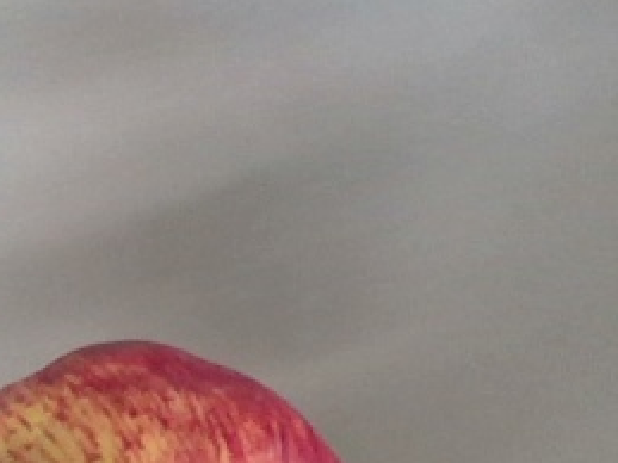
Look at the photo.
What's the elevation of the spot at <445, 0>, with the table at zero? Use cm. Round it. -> 0 centimeters
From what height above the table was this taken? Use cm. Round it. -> 32 centimeters
